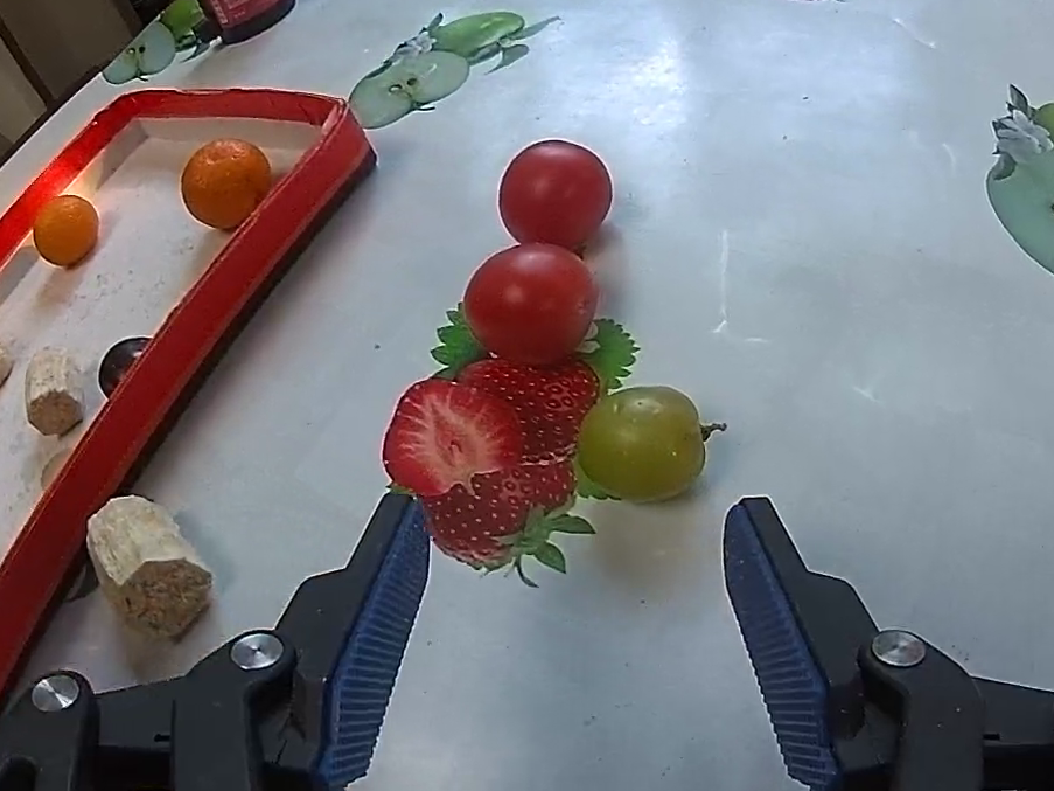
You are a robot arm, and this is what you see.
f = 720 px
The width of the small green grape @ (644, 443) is 0.028 meters.
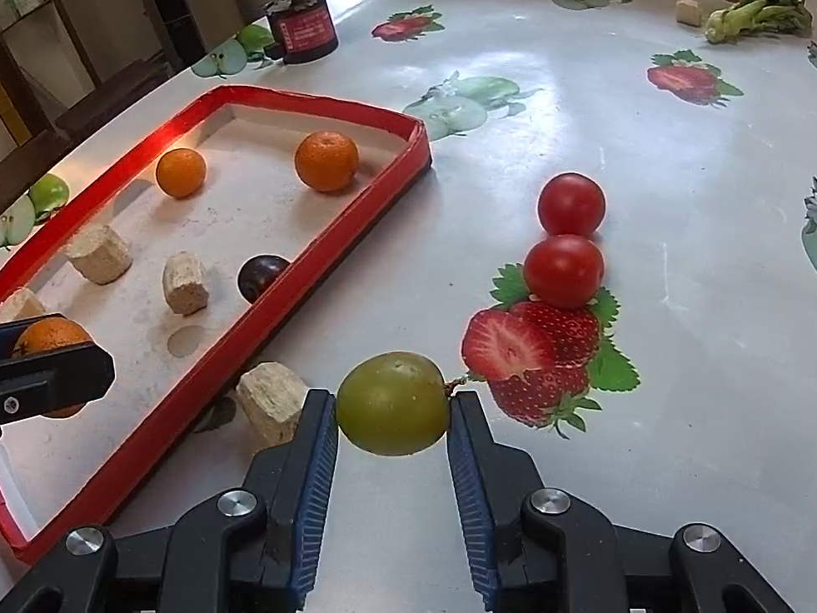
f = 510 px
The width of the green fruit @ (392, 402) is 0.027 meters.
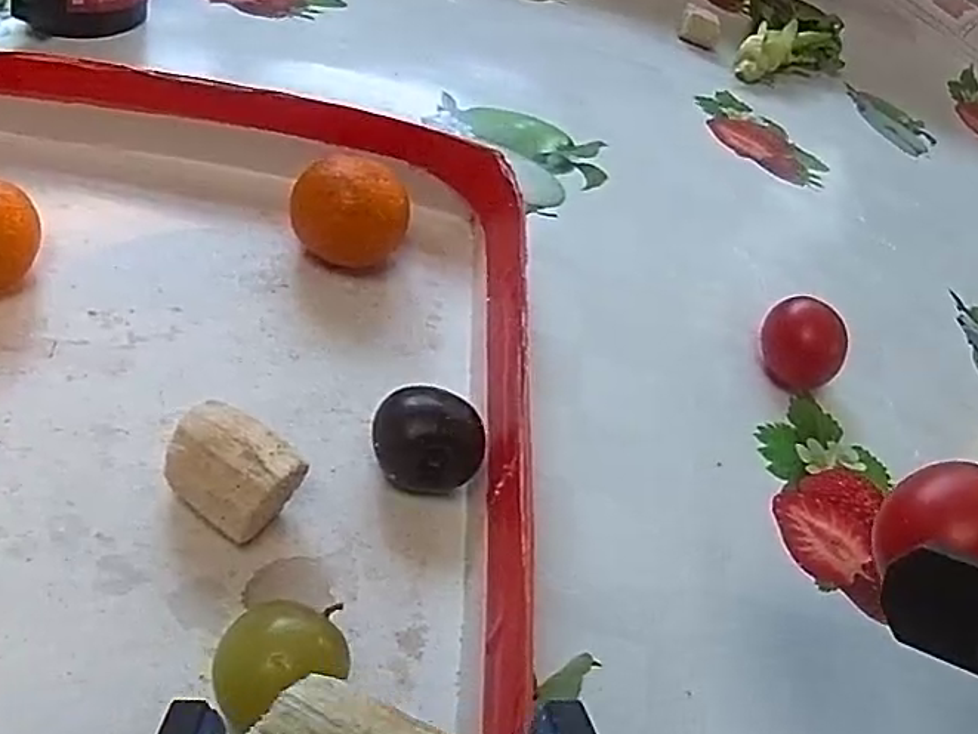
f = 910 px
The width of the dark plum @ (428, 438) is 0.028 meters.
